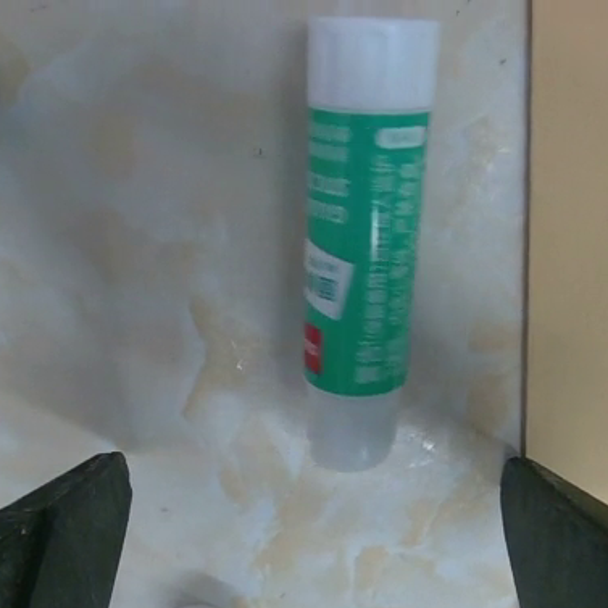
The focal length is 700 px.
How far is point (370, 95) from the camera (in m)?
0.10
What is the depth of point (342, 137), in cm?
10.4
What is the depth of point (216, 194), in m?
0.13
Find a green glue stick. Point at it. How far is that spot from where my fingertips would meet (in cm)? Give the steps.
Where the fingertips would meet: pixel (309, 478), depth ≈ 14.9 cm
Green glue stick: pixel (371, 55), depth ≈ 9.9 cm
Ahead = object depth − fingertip depth = 9.9 − 14.9 = -5.0 cm
Right of the fingertips ≈ 0.9 cm
Down from the fingertips ≈ -6.7 cm
Distance = √(ahead² + right² + down²) = √((-5.0)² + 0.9² + (-6.7)²) = 8.4 cm
